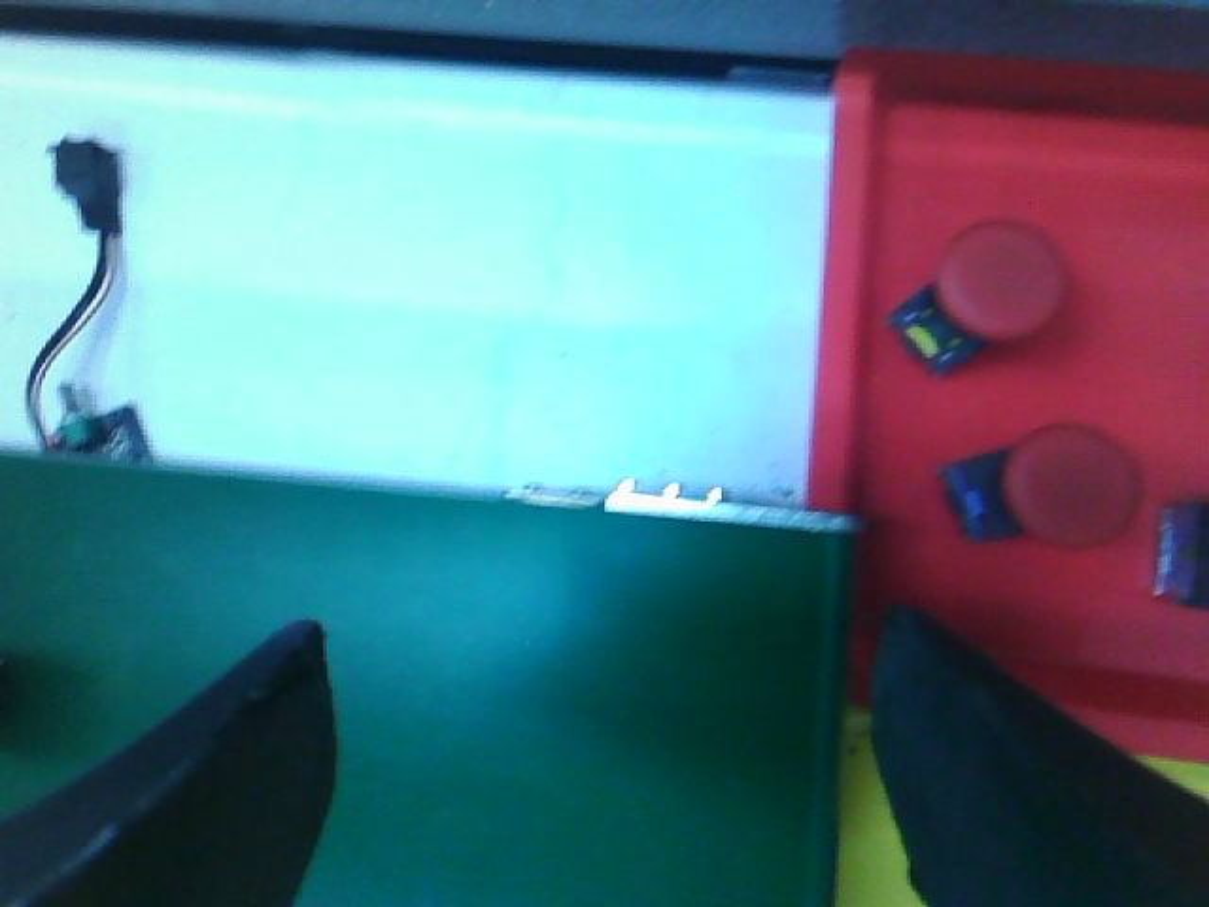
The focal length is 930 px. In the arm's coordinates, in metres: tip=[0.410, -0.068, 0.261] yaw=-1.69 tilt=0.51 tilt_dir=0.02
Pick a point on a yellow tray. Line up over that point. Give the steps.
Yellow tray: pixel (866, 821)
Going straight down, the gripper lands at: (664, 614)
Gap right in the image ≈ 0.068 m
Gap up in the image ≈ -0.077 m
Image right, in the arm's axes = (cos(yaw), sin(yaw)) = (cos(-1.69), sin(-1.69)) = (-0.119, -0.993)
Image up, in the arm's axes = (-sin(yaw), cos(yaw)) = (0.993, -0.119)
Move = gap right × image right + gap up × image up = 0.068 × (-0.119, -0.993) + (-0.077) × (0.993, -0.119) = (-0.085, -0.058) m
Target = tip + move = (0.410, -0.068) + (-0.085, -0.058) = (0.325, -0.126) m
Distance to move = √((-0.085)² + (-0.058)²) = 0.103 m
Lined up before moving (within 0.02 m)? 0.103 ≥ 0.02, so no
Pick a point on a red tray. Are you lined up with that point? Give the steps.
Red tray: pixel (1075, 208)
Going straight down, the gripper lands at: (664, 614)
Gap right in the image ≈ 0.158 m
Gap up in the image ≈ 0.146 m
Image right, in the arm's axes = (cos(yaw), sin(yaw)) = (cos(-1.69), sin(-1.69)) = (-0.119, -0.993)
Image up, in the arm's axes = (-sin(yaw), cos(yaw)) = (0.993, -0.119)
Move = gap right × image right + gap up × image up = 0.158 × (-0.119, -0.993) + 0.146 × (0.993, -0.119) = (0.126, -0.174) m
Target = tip + move = (0.410, -0.068) + (0.126, -0.174) = (0.536, -0.242) m
Distance to move = √(0.126² + (-0.174)²) = 0.215 m
Lined up (within 0.02 m)? 0.215 ≥ 0.02, so no
